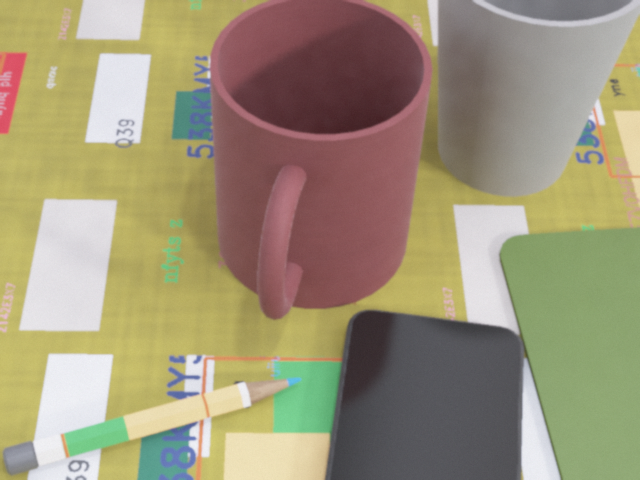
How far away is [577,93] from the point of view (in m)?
0.46

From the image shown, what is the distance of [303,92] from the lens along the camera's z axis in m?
0.49

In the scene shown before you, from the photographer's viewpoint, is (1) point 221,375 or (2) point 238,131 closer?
(2) point 238,131

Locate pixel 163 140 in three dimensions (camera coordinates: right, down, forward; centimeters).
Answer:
(-7.4, -4.7, 53.3)

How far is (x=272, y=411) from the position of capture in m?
0.44

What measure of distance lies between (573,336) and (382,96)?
12.8 cm

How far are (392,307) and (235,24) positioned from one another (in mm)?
134

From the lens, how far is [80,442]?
0.41m

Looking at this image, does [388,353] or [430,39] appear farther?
[430,39]

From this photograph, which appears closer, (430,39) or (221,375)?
(221,375)

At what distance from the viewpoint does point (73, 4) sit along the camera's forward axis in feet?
1.96

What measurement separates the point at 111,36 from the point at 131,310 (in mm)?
179

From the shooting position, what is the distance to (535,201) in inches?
20.31

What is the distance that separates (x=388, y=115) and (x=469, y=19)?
0.06m

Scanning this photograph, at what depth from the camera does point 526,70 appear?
0.45 m

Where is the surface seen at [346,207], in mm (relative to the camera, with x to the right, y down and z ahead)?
(10, -12, 425)

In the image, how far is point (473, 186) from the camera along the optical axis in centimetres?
51.9
